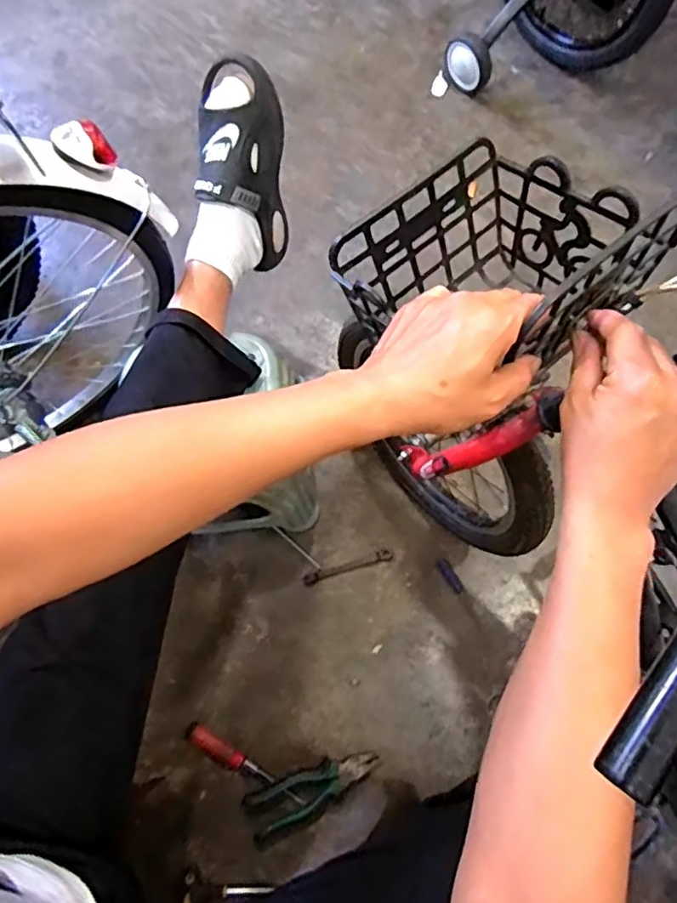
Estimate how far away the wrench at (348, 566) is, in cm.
94.6
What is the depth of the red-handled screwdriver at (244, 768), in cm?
82.6
